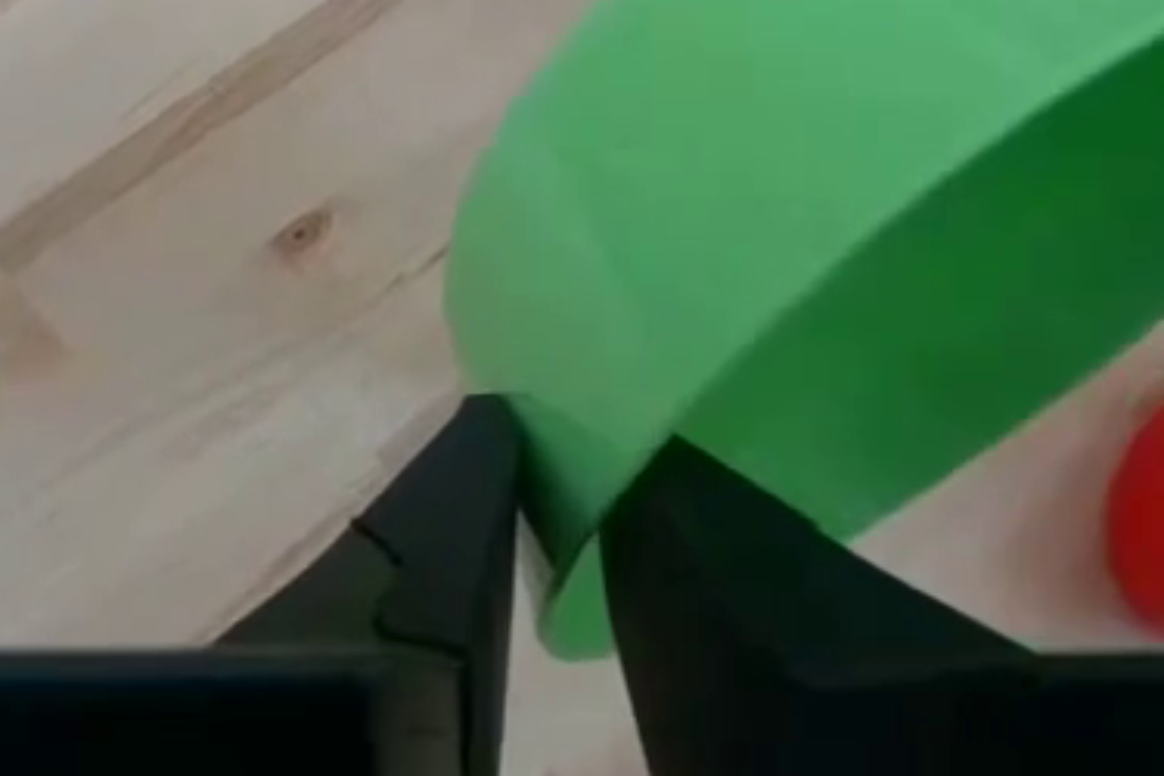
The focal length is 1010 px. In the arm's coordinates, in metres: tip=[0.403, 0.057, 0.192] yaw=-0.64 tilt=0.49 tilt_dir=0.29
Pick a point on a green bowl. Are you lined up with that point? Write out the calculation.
Green bowl: at (873, 169)
Going straight down, the gripper lands at: (312, 362)
Gap right in the image: about 0.011 m
Gap up in the image: about 0.026 m
Image right, in the arm's axes = (cos(yaw), sin(yaw)) = (cos(-0.64), sin(-0.64)) = (0.802, -0.597)
Image up, in the arm's axes = (-sin(yaw), cos(yaw)) = (0.597, 0.802)
Move = gap right * image right + gap up * image up = 0.011 * (0.802, -0.597) + 0.026 * (0.597, 0.802) = (0.024, 0.014) m
Target = tip + move = (0.403, 0.057) + (0.024, 0.014) = (0.427, 0.071) m
Distance to move = sqrt(0.024^2 + 0.014^2) = 0.028 m
Lined up (within 0.02 m)? 0.028 >= 0.02, so no
